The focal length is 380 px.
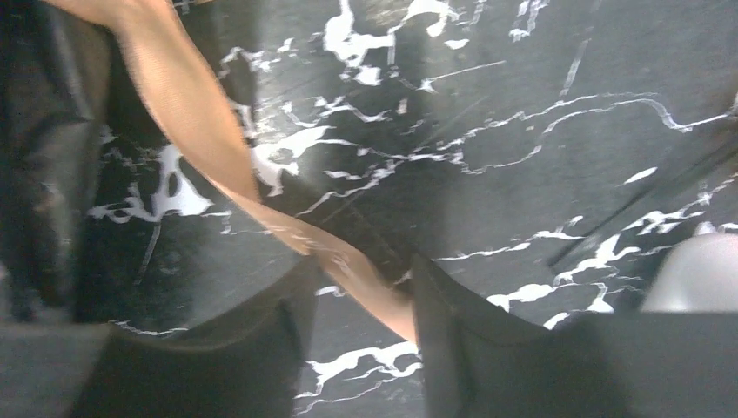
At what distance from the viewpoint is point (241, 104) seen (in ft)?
0.426

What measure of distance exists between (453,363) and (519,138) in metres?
0.089

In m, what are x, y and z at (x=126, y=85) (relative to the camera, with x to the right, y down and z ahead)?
(-0.083, -0.043, 0.127)

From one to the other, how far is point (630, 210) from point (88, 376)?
0.559ft

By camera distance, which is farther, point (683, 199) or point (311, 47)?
point (683, 199)

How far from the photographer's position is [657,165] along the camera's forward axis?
13.9cm

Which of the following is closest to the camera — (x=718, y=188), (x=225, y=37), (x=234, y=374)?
(x=234, y=374)

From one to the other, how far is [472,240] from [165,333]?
13.9 cm

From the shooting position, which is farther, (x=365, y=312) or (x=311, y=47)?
(x=365, y=312)

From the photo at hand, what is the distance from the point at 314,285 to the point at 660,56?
141 millimetres

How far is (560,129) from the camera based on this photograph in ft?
0.440

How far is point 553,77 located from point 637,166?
0.049 metres

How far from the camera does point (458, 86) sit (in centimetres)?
12.8

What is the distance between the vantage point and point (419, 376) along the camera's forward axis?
6.93 inches

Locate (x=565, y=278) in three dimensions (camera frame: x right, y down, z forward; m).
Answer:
(0.082, 0.027, 0.157)

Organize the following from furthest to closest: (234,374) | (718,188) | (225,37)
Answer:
1. (718,188)
2. (225,37)
3. (234,374)

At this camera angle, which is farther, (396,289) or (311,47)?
(396,289)

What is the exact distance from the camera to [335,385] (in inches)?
6.98

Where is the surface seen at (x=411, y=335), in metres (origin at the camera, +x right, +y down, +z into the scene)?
(0.018, 0.053, 0.164)

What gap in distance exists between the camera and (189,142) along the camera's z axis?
4.82 inches

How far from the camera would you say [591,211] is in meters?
0.146

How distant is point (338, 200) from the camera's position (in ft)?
0.469

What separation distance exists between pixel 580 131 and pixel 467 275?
0.069m
